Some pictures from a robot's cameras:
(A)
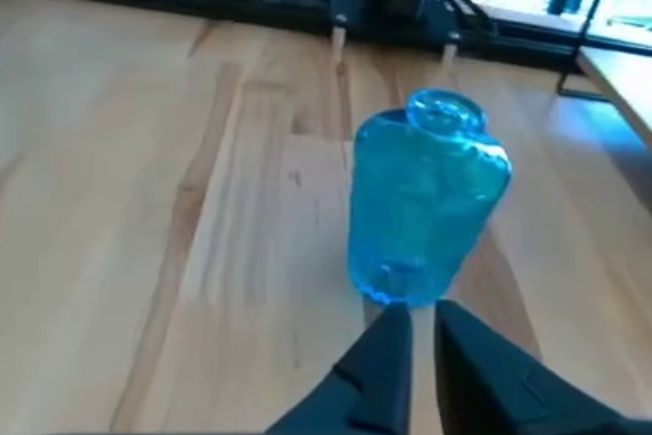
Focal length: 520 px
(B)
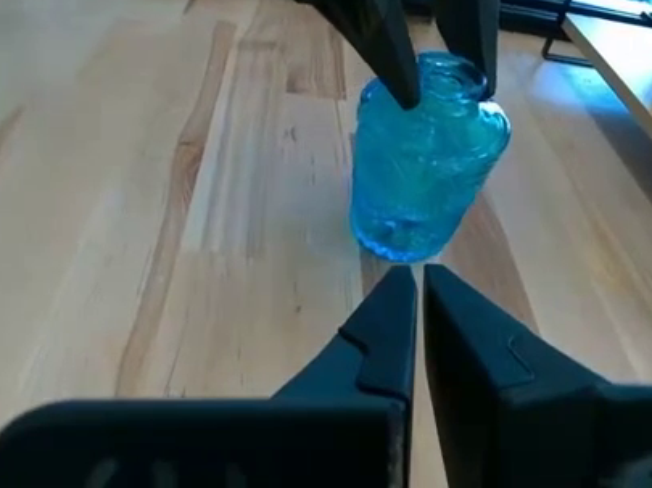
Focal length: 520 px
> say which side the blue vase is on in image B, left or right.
right
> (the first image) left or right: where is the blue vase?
right
